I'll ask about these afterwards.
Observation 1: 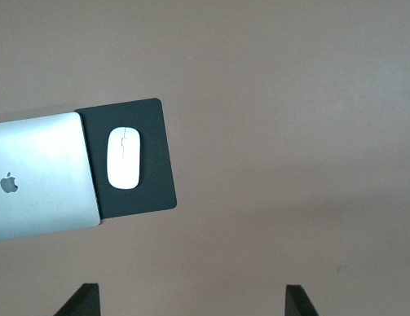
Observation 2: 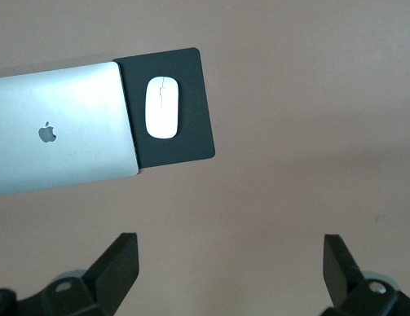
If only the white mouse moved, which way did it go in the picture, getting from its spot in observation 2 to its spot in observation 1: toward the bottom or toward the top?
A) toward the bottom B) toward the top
A

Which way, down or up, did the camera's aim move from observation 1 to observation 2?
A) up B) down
B

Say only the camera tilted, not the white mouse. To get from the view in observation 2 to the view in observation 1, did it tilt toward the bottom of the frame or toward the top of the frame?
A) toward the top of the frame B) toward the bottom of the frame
A

